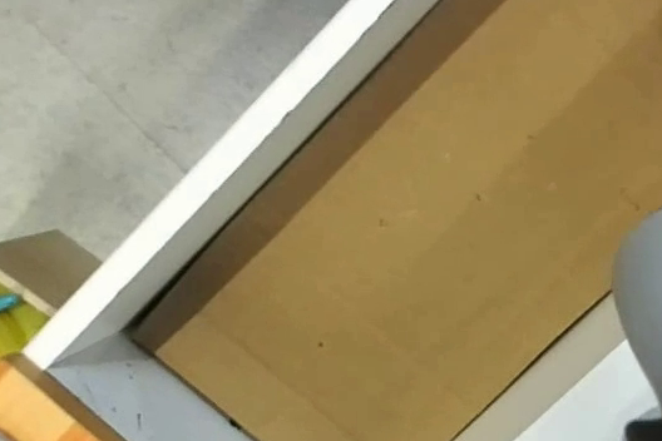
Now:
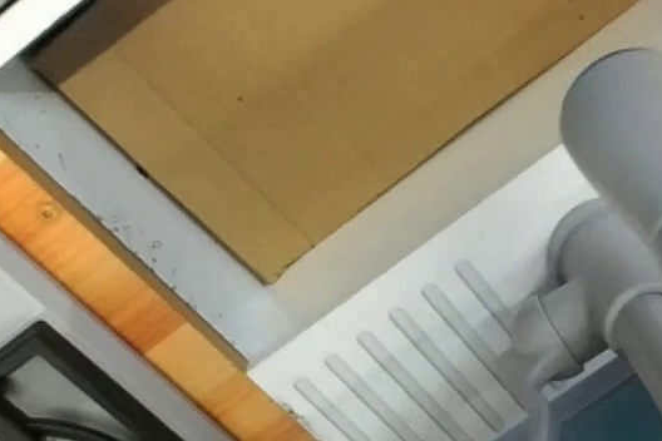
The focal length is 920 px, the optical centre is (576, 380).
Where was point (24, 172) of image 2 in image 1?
[92, 434]
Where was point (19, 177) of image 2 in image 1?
[87, 439]
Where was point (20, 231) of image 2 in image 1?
out of view
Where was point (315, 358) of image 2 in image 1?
out of view
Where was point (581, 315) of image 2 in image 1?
out of view
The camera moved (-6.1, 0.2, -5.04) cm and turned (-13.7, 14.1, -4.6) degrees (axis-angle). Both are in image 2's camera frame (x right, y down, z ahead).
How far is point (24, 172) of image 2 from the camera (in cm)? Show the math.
Same point in image 1: (92, 434)
Lens distortion: small
With the camera's turn undone = (92, 434) rotated by (13.7, -14.1, 4.6) degrees = (-258, 142)
Disparity in x = -258 - 24 = -282 px
Pixels from centre = -258 - 576 = -834 px
Depth = (focal length * move right - pixels from centre * move ahead) / disparity = (920 * (-6.1) - (-834) * (-5.04)) / (-282) = (-5612 - 4203.36) / (-282) = -9815.36 / (-282) = 34.8 cm
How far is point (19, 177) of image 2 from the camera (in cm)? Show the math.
Same point in image 1: (87, 439)
Lens distortion: small
With the camera's turn undone = (87, 439) rotated by (13.7, -14.1, 4.6) degrees = (-265, 147)
Disparity in x = -265 - 19 = -284 px
Pixels from centre = -265 - 576 = -841 px
Depth = (focal length * move right - pixels from centre * move ahead) / disparity = (920 * (-6.1) - (-841) * (-5.04)) / (-284) = (-5612 - 4238.64) / (-284) = -9850.64 / (-284) = 34.7 cm
